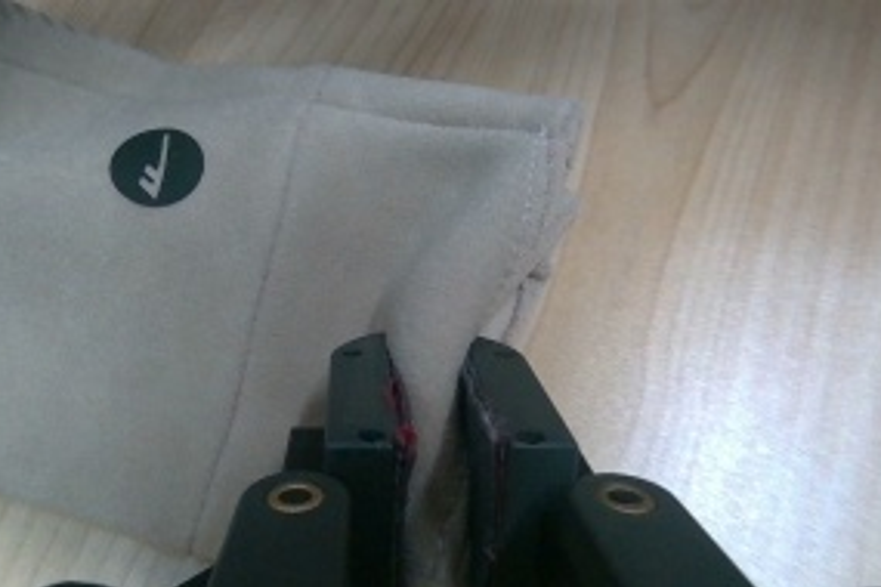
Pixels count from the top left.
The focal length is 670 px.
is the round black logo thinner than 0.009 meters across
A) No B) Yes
A) No
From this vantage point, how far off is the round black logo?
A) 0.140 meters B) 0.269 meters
A) 0.140 meters
